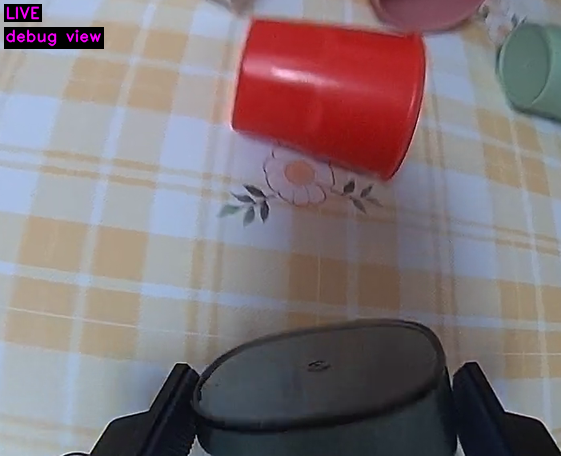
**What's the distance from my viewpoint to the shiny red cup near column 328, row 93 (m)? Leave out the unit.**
0.172

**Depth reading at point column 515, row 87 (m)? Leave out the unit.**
0.263

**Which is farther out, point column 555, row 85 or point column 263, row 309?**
point column 555, row 85

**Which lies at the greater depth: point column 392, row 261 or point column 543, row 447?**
point column 392, row 261

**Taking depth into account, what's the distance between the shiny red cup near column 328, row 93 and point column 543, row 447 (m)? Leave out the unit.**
0.135

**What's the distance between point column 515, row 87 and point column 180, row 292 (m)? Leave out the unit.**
0.224

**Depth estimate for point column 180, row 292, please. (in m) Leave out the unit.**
0.180

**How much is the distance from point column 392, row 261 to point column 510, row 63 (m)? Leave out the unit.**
0.159

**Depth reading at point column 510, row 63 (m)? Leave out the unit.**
0.266

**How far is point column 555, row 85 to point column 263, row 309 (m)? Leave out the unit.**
0.200

